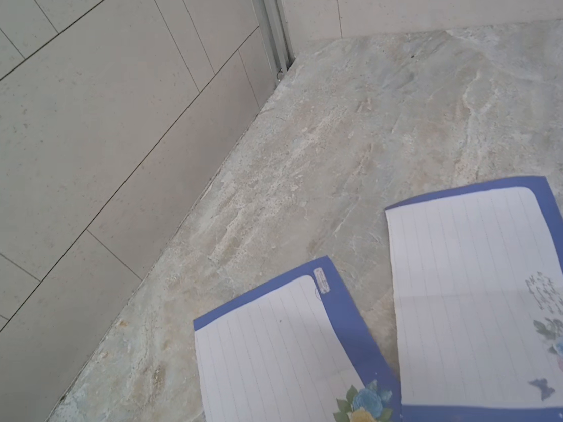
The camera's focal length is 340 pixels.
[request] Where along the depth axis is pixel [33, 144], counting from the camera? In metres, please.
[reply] about 0.275 metres
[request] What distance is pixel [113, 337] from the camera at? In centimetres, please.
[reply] about 28.3 centimetres
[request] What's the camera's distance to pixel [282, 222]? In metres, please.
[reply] about 0.308 metres
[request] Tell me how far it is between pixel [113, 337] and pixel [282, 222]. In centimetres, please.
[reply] about 17.4 centimetres
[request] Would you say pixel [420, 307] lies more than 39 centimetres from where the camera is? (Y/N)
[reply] N
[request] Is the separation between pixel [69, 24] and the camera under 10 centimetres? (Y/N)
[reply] N
